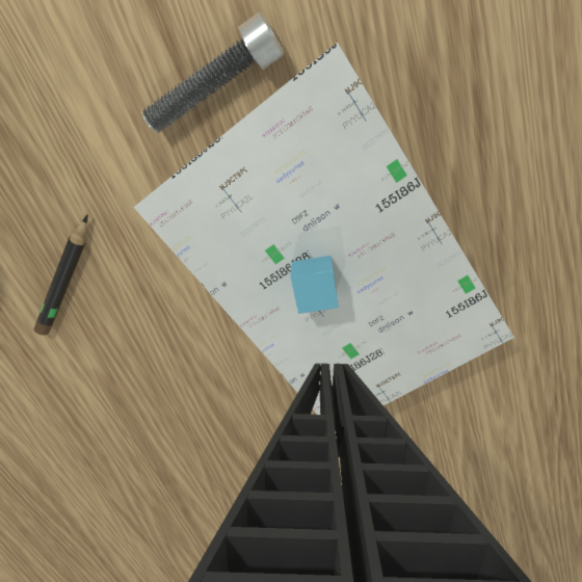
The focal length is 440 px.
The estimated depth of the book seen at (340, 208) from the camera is 26.3 cm.
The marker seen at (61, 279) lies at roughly 31.5 cm from the camera.
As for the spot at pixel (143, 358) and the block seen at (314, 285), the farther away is the spot at pixel (143, 358).
